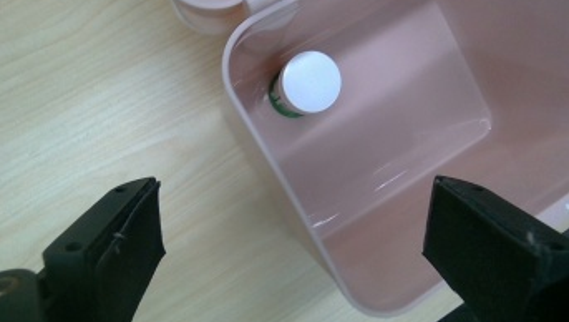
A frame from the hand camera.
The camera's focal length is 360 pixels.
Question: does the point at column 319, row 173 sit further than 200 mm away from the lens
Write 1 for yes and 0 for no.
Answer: 1

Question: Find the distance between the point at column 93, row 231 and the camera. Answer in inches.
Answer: About 2.6 in.

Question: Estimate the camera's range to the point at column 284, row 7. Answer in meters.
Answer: About 0.165 m.

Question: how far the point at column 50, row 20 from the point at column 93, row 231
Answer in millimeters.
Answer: About 256 mm.

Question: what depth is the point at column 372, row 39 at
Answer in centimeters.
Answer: About 30.6 cm.

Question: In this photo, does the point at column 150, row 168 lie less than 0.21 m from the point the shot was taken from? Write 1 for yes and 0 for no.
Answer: 0

